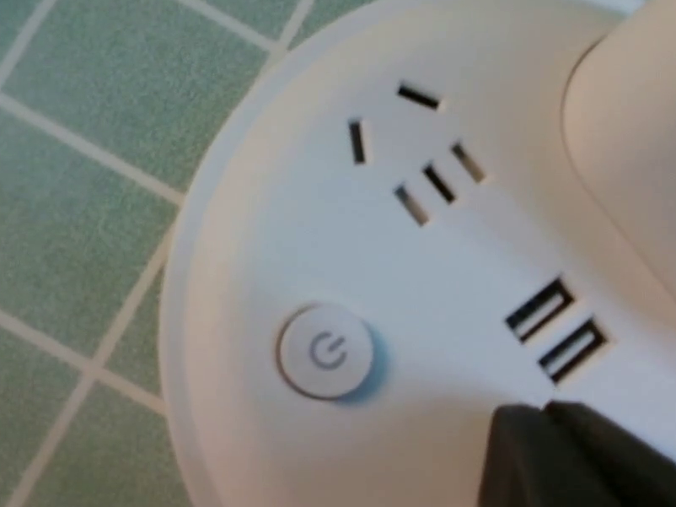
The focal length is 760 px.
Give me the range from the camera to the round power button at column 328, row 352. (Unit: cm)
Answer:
11.6 centimetres
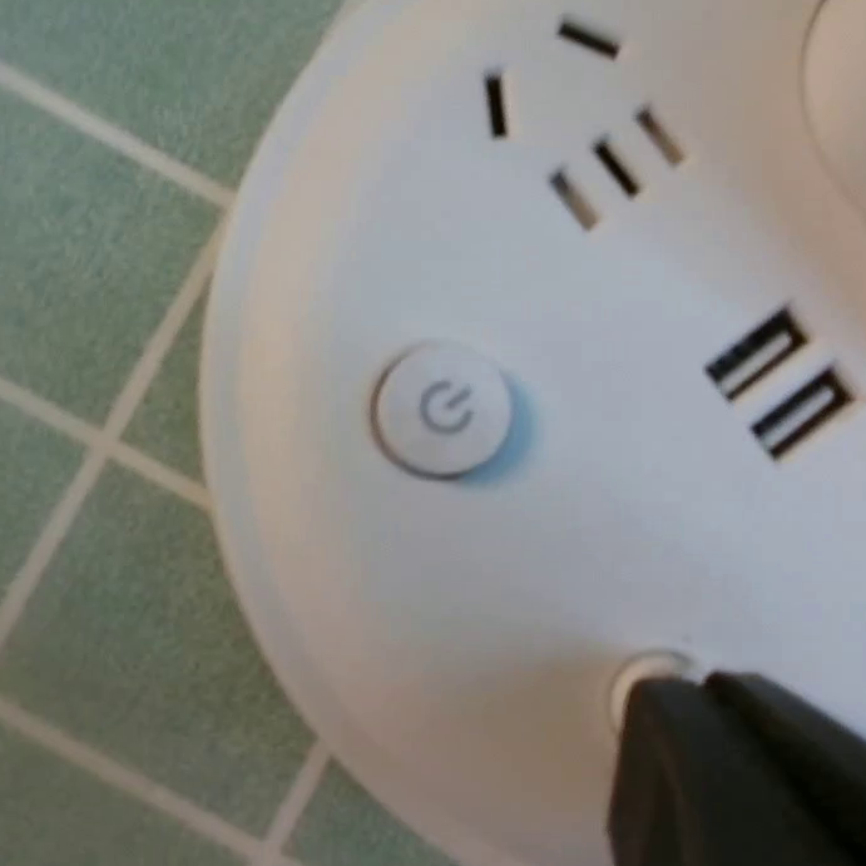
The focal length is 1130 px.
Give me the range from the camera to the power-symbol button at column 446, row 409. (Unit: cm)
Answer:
12.0 centimetres
